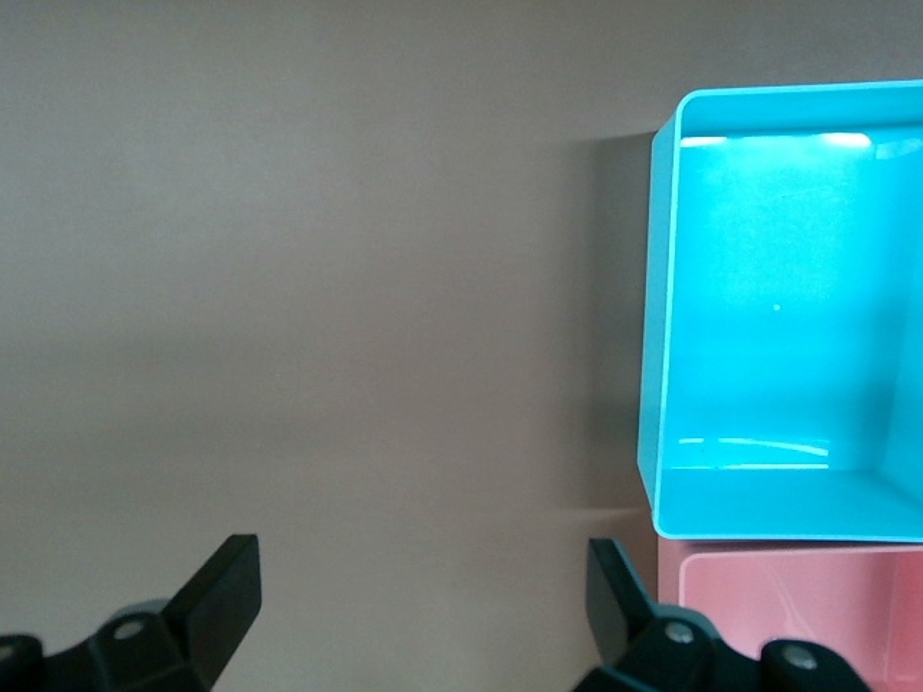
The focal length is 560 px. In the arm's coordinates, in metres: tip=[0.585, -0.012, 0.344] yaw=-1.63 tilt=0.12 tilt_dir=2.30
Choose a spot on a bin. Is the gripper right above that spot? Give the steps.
Bin: pixel (779, 361)
Spot straight below the gripper: (481, 339)
Offset right in the image ≈ 0.261 m
Offset up in the image ≈ -0.021 m
Image right, in the arm's axes = (cos(yaw), sin(yaw)) = (cos(-1.63), sin(-1.63)) = (-0.059, -0.998)
Image up, in the arm's axes = (-sin(yaw), cos(yaw)) = (0.998, -0.059)
Move = offset right × image right + offset up × image up = 0.261 × (-0.059, -0.998) + (-0.021) × (0.998, -0.059) = (-0.036, -0.259) m
Goal = tip + move = (0.585, -0.012) + (-0.036, -0.259) = (0.549, -0.271) m
Distance to move = √((-0.036)² + (-0.259)²) = 0.261 m
Lined up (within 0.02 m)? 0.261 ≥ 0.02, so no
